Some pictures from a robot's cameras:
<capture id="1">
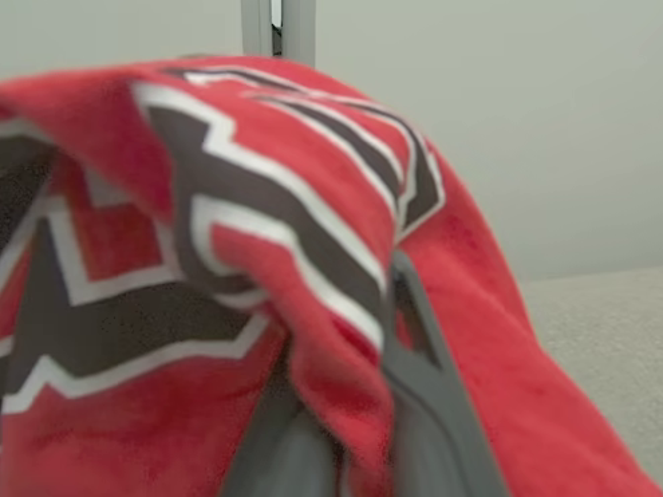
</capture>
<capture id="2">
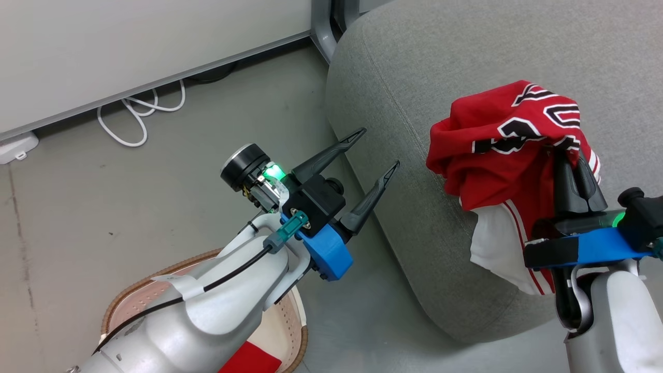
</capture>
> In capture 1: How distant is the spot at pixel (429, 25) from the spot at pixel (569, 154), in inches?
10.7
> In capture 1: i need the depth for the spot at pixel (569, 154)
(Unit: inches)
34.0
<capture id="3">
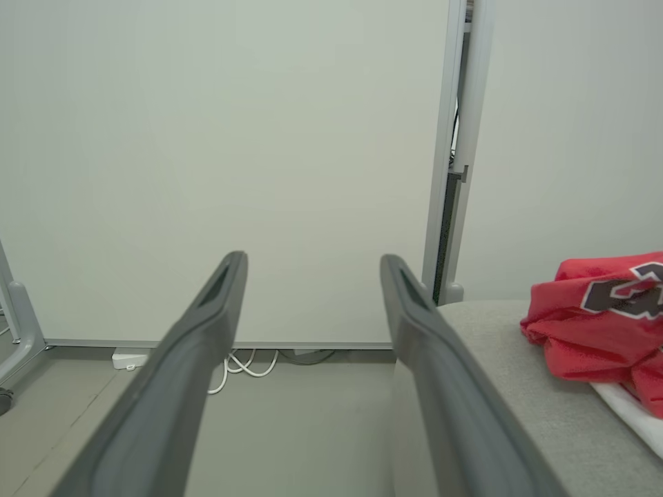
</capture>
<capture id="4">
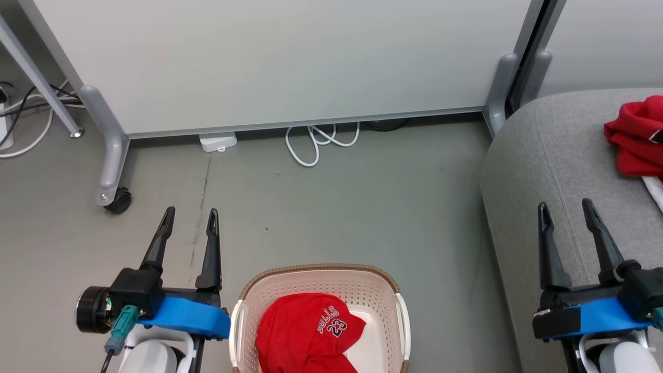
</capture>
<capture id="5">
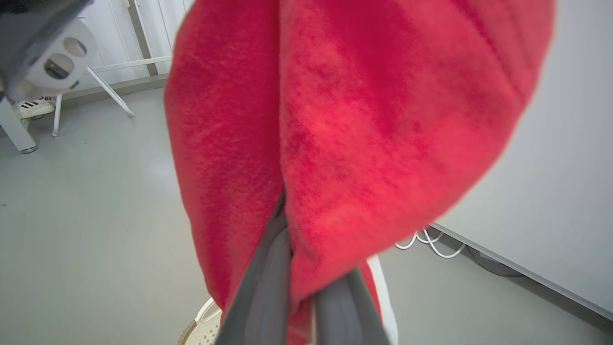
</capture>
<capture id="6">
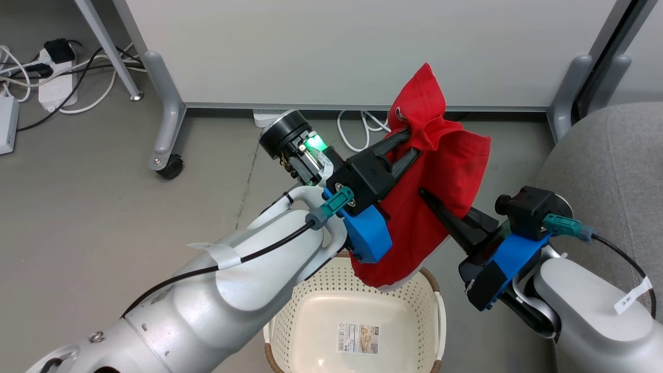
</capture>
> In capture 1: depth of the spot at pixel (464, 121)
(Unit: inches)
31.6
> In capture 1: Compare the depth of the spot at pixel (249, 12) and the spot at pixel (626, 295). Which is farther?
spot at pixel (249, 12)
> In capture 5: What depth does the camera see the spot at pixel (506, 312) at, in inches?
21.6
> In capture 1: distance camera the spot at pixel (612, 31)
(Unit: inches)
31.8
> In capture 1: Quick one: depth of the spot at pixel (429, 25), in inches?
29.3
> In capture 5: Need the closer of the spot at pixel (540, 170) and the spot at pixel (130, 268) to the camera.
spot at pixel (540, 170)
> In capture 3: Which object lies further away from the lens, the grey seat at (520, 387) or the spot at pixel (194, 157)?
spot at pixel (194, 157)
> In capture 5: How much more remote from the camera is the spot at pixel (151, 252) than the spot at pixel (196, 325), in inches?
12.2
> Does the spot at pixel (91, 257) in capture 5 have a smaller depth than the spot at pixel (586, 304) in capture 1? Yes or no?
No
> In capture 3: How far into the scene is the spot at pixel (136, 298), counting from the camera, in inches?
31.0
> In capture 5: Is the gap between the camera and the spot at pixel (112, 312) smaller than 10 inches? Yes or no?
No
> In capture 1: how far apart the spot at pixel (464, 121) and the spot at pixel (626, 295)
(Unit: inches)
13.8
